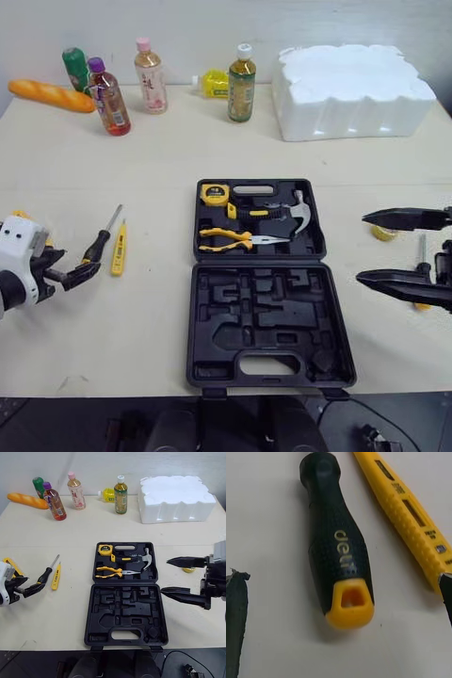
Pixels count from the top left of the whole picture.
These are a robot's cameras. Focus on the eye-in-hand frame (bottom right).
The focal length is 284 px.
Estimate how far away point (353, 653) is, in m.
0.117
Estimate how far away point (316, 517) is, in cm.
13.5
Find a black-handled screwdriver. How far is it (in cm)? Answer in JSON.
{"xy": [335, 555], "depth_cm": 12.3}
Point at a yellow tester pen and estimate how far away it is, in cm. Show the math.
Location: (406, 514)
Endpoints: (381, 508), (409, 488)
Span in the image = √((409 - 381)² + (508 - 488)²) = 34 px
Physical span ≈ 1.7 cm
Depth = focal length · physical span / span in the image = 284 · 1.7 / 34 = 14.2 cm
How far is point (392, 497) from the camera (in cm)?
14.5
